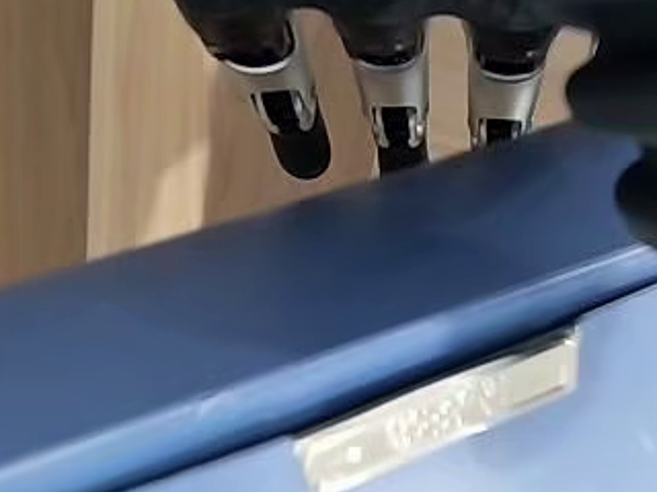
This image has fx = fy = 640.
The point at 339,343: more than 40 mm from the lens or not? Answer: Yep
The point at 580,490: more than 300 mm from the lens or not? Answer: Nope
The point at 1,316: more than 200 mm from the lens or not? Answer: Nope
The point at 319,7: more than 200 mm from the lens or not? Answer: Nope
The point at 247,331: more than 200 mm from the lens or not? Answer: Nope
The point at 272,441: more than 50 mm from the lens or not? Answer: Yep
